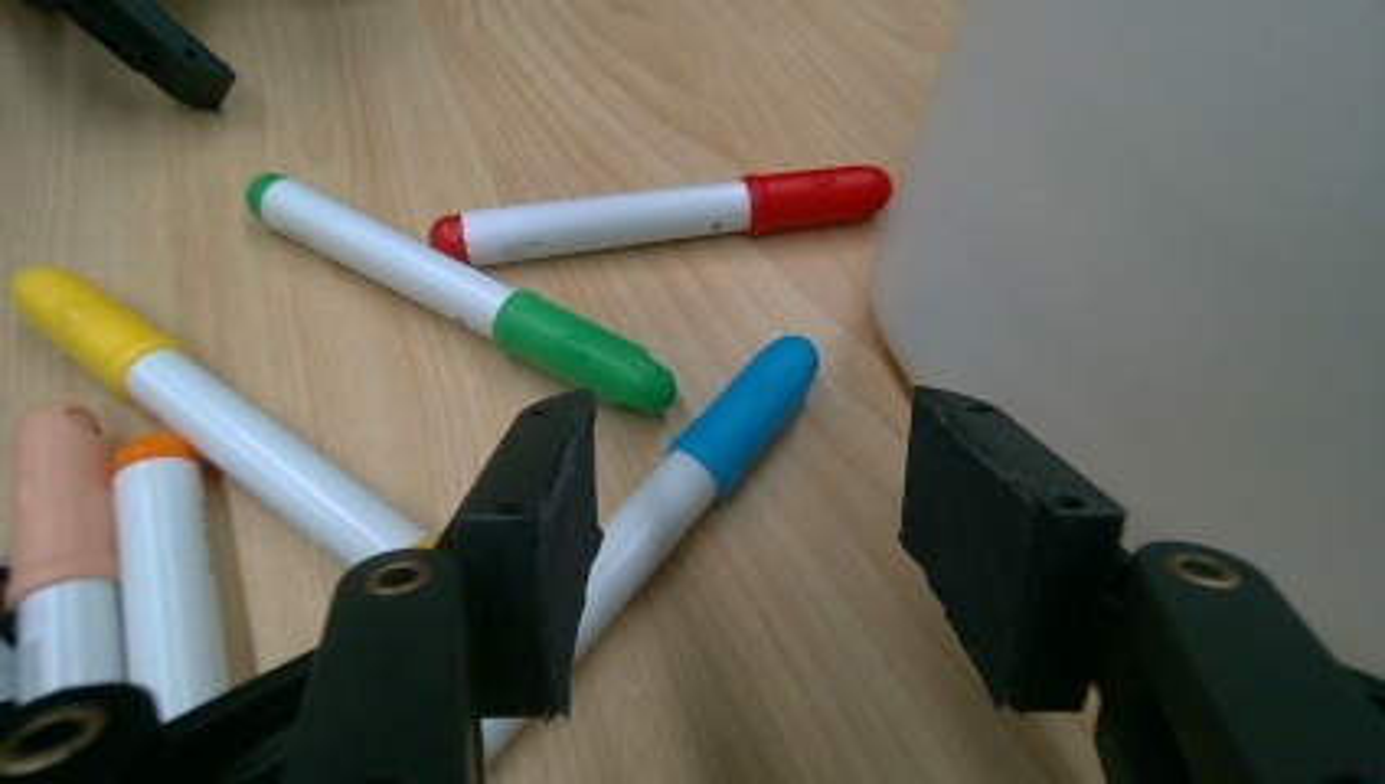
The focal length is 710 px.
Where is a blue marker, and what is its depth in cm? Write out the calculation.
Location: (703, 458)
Opposite edges: (656, 463), (704, 507)
Size in the image = √((704 − 656)² + (507 − 463)²) = 65 px
Real size ≈ 1.4 cm
Depth = focal length × real size ÷ size in the image = 710 × 1.4 ÷ 65 = 15.3 cm
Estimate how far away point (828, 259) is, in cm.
21.4
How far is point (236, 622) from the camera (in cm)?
14.4
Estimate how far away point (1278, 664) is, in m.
0.06
